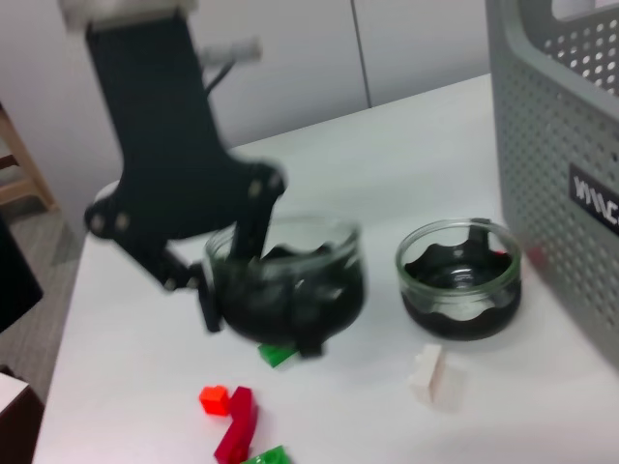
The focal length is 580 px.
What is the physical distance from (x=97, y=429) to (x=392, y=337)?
196 mm

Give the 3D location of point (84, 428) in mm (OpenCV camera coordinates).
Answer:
(-147, 124, 377)

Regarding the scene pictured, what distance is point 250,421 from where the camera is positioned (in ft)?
1.113

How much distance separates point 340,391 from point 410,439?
0.177 ft

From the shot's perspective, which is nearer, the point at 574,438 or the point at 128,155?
the point at 128,155

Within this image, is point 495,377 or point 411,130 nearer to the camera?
point 495,377

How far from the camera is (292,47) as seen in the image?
634 mm

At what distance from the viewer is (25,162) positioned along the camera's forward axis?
2229mm

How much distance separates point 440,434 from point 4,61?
550 mm

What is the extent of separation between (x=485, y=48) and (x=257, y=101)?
26.7cm

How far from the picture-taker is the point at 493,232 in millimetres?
381

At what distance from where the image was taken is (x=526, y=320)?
0.365 m

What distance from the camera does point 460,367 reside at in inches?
13.70

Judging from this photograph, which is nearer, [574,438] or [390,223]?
[574,438]

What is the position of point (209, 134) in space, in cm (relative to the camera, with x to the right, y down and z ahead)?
(-4.7, -4.4, 25.9)

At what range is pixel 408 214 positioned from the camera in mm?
485

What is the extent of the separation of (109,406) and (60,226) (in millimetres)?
2017

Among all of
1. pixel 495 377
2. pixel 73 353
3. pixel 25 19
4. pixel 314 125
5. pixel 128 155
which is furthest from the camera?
pixel 314 125

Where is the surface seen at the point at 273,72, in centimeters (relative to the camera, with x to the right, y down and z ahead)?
(-4.6, -17.9, 64.6)

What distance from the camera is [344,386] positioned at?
35.6 centimetres

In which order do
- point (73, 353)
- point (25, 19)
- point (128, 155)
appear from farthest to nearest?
1. point (25, 19)
2. point (73, 353)
3. point (128, 155)

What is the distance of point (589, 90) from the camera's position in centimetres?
25.4

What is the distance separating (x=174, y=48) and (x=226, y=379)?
22.3 centimetres
